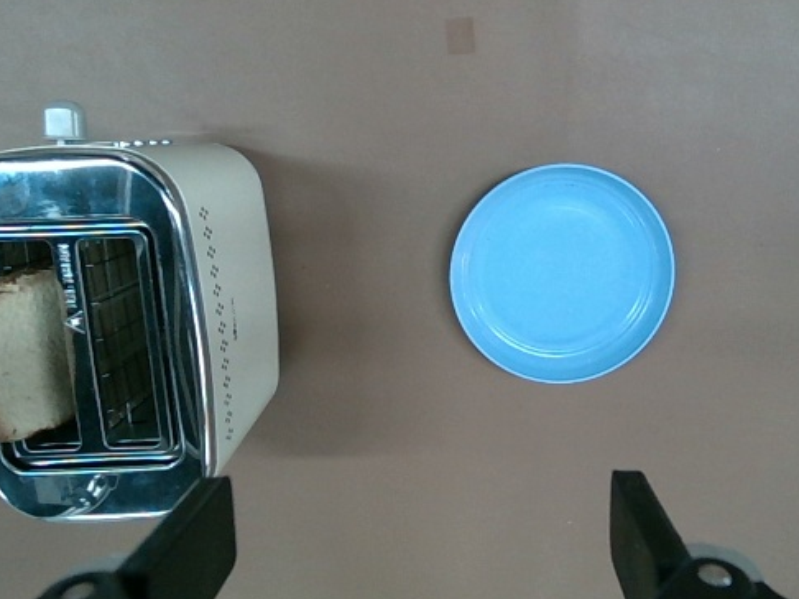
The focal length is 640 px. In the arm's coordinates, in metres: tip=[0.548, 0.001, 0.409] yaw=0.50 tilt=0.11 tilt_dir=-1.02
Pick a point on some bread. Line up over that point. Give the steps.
Bread: at (4, 338)
Where the gripper would land: (453, 226)
Offset right in the image ~ -0.264 m
Offset up in the image ~ -0.028 m
Image right, in the arm's axes = (cos(yaw), sin(yaw)) = (cos(0.50), sin(0.50)) = (0.878, 0.479)
Image up, in the arm's axes = (-sin(yaw), cos(yaw)) = (-0.479, 0.878)
Move = offset right * image right + offset up * image up = -0.264 * (0.878, 0.479) + (-0.028) * (-0.479, 0.878) = (-0.218, -0.151) m
New position = tip + move = (0.548, 0.001) + (-0.218, -0.151) = (0.330, -0.150) m
Length of the move = sqrt((-0.218)**2 + (-0.151)**2) = 0.265 m
Lined up already (within 0.02 m)? 0.265 >= 0.02, so no
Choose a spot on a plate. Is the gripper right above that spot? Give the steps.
Plate: at (563, 257)
Where the gripper would land: (453, 226)
Offset right in the image ~ 0.099 m
Offset up in the image ~ -0.030 m
Image right, in the arm's axes = (cos(yaw), sin(yaw)) = (cos(0.50), sin(0.50)) = (0.878, 0.479)
Image up, in the arm's axes = (-sin(yaw), cos(yaw)) = (-0.479, 0.878)
Move = offset right * image right + offset up * image up = 0.099 * (0.878, 0.479) + (-0.030) * (-0.479, 0.878) = (0.101, 0.021) m
New position = tip + move = (0.548, 0.001) + (0.101, 0.021) = (0.649, 0.022) m
Length of the move = sqrt(0.101**2 + 0.021**2) = 0.103 m
Lined up (within 0.02 m)? 0.103 >= 0.02, so no
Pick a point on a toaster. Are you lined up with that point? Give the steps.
Toaster: at (150, 231)
Where the gripper would land: (453, 226)
Offset right in the image ~ -0.181 m
Offset up in the image ~ 0.031 m
Image right, in the arm's axes = (cos(yaw), sin(yaw)) = (cos(0.50), sin(0.50)) = (0.878, 0.479)
Image up, in the arm's axes = (-sin(yaw), cos(yaw)) = (-0.479, 0.878)
Move = offset right * image right + offset up * image up = -0.181 * (0.878, 0.479) + 0.031 * (-0.479, 0.878) = (-0.174, -0.059) m
New position = tip + move = (0.548, 0.001) + (-0.174, -0.059) = (0.374, -0.058) m
Length of the move = sqrt((-0.174)**2 + (-0.059)**2) = 0.184 m
Lined up (within 0.02 m)? 0.184 >= 0.02, so no
